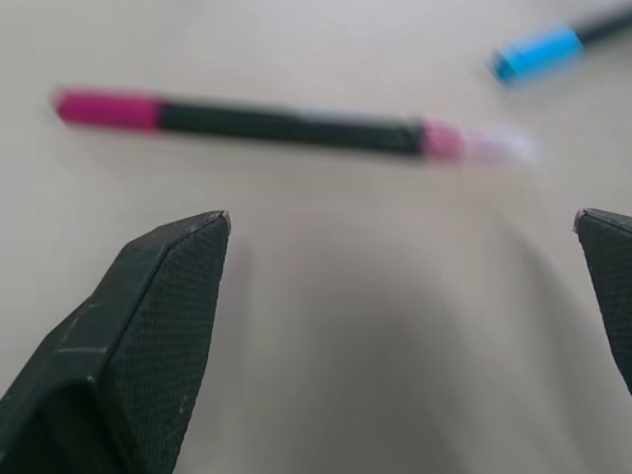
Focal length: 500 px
How wide should I open the fingers to get around the light blue cap at (542, 52)?
-> 0.011 m
Please report the distance between the lens and the light blue cap at (542, 52).
(A) 0.086 m
(B) 0.174 m
-> B
